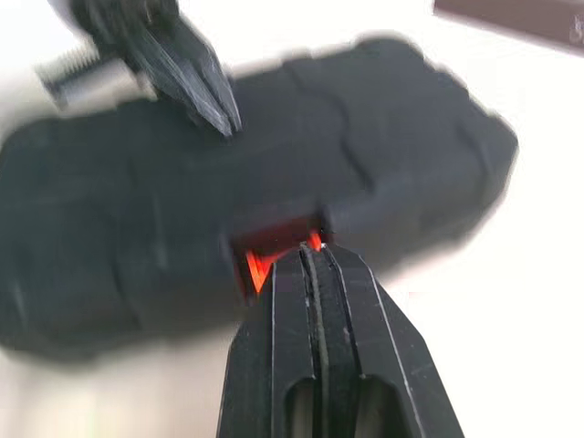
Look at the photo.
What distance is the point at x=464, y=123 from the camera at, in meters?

around 0.158 meters

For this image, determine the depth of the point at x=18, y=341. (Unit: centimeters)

around 12.5 centimeters

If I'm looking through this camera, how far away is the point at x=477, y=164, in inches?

around 5.7 inches

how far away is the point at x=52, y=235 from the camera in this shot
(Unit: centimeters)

around 13.7 centimeters

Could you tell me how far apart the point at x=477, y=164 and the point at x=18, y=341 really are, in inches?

around 7.3 inches

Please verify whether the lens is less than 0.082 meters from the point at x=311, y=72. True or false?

false

